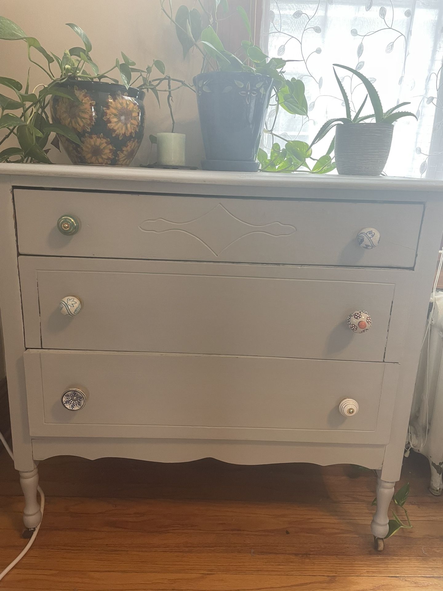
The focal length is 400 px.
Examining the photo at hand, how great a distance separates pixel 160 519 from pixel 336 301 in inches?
26.5

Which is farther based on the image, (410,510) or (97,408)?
(410,510)

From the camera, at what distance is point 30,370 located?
30.5 inches

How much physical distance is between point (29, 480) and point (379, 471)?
76 centimetres

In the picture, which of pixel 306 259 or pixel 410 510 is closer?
pixel 306 259

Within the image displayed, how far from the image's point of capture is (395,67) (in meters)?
1.03

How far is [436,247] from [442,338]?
1.39ft

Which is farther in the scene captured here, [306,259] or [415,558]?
[415,558]

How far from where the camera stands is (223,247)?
2.39ft

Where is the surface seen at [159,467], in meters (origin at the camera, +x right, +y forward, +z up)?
(-0.18, 1.14, -0.49)

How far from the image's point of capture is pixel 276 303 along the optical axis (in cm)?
75

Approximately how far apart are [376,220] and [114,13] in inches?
33.1

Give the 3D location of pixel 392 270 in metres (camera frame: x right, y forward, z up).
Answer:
(0.32, 0.75, 0.05)

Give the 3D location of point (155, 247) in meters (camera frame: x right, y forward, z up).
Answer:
(-0.12, 0.73, 0.09)

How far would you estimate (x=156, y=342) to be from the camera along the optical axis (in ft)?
2.54

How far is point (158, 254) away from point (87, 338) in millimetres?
218

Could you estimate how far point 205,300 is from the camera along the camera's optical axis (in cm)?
75

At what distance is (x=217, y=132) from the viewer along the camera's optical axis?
0.92m

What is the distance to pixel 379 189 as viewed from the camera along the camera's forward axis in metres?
0.70

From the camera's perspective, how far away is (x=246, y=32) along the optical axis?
1.01 m

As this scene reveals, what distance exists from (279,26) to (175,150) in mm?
426
